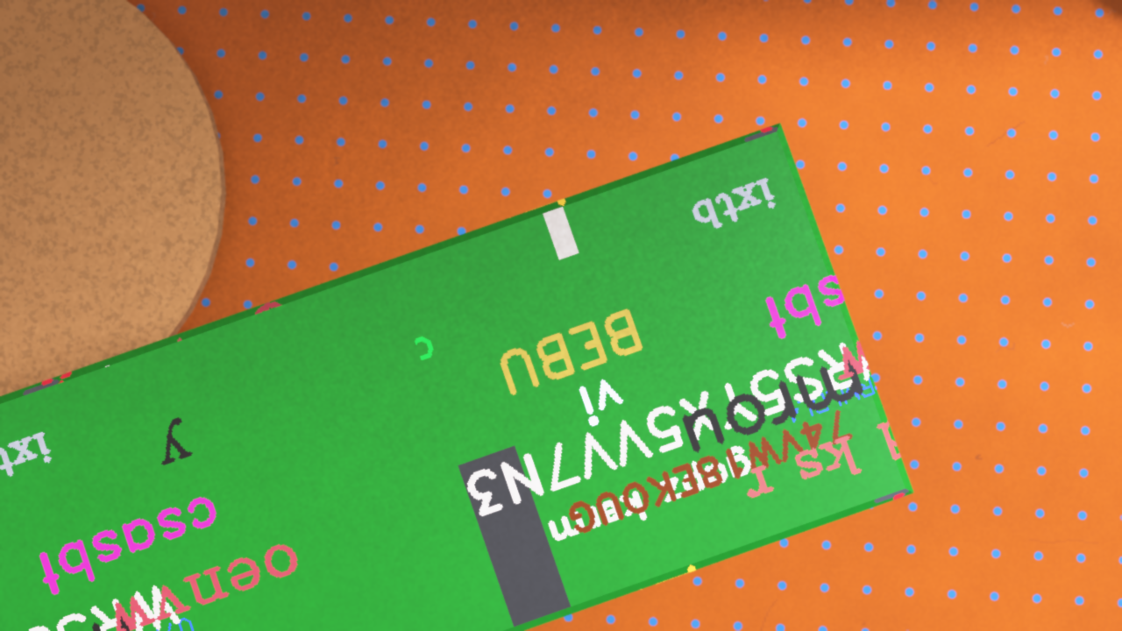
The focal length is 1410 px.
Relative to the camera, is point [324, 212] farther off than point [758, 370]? yes
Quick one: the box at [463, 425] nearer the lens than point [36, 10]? yes
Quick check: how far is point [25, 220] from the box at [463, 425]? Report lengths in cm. 19.2 cm
